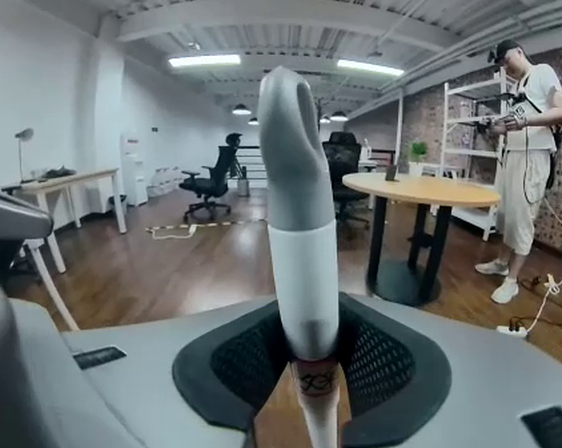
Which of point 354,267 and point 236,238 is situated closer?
point 354,267

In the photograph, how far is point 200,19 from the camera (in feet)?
7.510

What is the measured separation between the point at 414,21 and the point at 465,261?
13.680ft

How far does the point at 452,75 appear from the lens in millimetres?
2733

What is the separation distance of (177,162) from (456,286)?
736.4 cm

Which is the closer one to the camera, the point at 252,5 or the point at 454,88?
the point at 252,5

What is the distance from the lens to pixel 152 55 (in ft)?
12.274

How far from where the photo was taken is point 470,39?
60.02 inches

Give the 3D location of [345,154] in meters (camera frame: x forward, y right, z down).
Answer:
(2.839, 0.973, -1.049)

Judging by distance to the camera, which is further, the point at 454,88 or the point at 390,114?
the point at 390,114

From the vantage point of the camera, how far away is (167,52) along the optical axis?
3968mm

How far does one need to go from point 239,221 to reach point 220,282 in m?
1.607

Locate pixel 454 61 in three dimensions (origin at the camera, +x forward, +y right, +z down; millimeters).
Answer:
(2518, 3745, -3504)

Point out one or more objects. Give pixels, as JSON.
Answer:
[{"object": "grey-white broom handle", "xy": [296, 209]}]

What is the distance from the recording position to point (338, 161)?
9.436 feet

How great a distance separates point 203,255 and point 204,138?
6.918 meters

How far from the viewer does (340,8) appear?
2.077 m

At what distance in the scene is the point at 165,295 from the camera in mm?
1698
